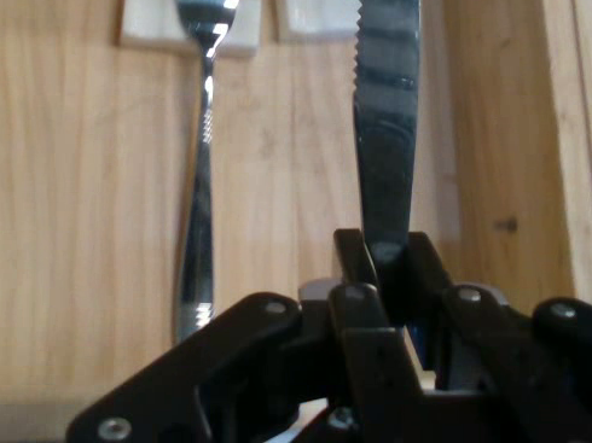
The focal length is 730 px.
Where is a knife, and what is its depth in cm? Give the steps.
Position in the image: (389, 13)
Edge pixels: (355, 77), (416, 80)
Size in the image = √((416 − 355)² + (80 − 77)²) = 61 px
Actual size ≈ 1.4 cm
Distance = focal length × actual size / size in the image = 730 × 1.4 / 61 = 16.8 cm
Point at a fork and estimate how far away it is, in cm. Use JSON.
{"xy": [207, 5], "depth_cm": 38.7}
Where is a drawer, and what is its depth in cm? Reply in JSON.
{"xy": [24, 146], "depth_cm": 37.8}
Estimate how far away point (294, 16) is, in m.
0.401
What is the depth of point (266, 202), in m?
0.389
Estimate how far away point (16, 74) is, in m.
0.386
